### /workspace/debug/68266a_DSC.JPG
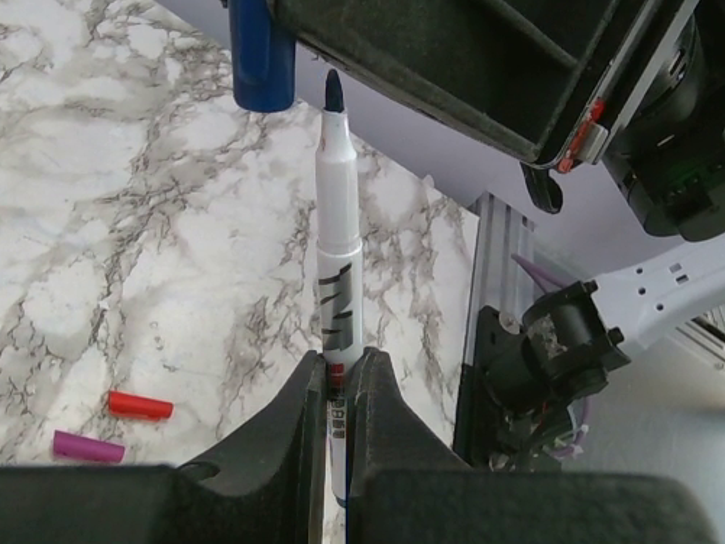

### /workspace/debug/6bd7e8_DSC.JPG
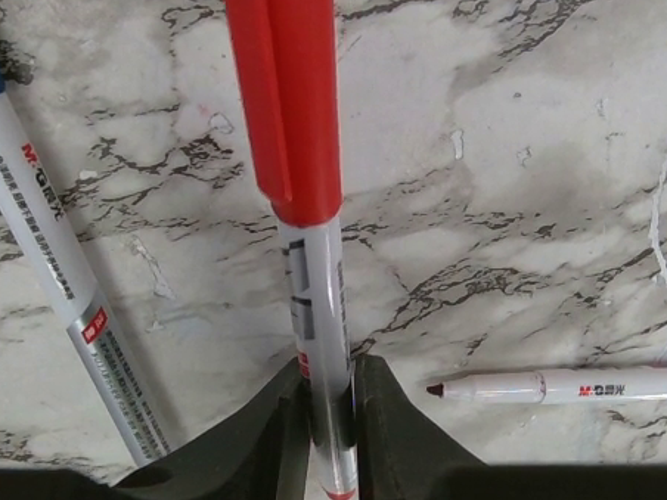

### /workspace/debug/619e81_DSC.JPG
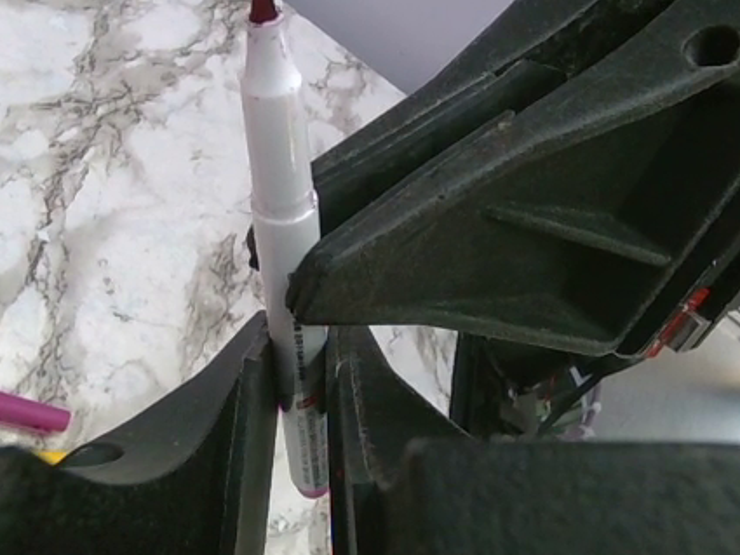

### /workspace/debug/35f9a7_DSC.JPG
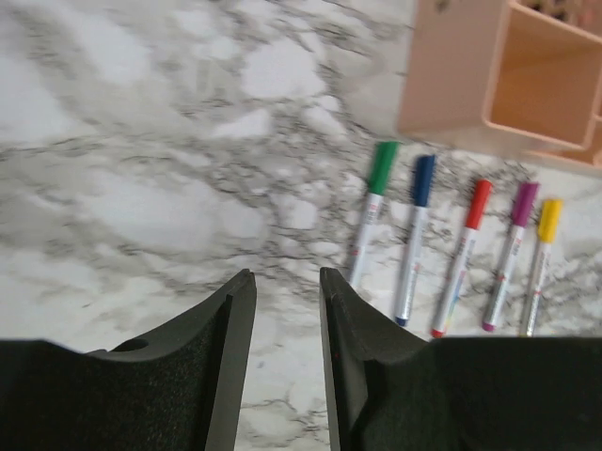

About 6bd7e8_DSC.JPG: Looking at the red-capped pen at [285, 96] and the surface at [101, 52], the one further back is the surface at [101, 52].
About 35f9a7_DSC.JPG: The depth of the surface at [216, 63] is 23.2 cm.
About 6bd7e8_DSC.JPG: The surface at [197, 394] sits 14.7 cm from the camera.
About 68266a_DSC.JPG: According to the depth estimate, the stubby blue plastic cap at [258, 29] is 9.0 cm from the camera.
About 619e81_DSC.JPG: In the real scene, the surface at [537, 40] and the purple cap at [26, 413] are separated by 30.5 cm, point to point.
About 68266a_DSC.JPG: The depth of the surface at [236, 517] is 4.4 cm.
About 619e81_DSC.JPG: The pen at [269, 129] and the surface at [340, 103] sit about 55.4 cm from each other.
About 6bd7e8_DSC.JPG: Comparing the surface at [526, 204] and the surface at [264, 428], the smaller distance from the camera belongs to the surface at [264, 428].
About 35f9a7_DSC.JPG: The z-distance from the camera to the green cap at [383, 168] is 27.1 cm.
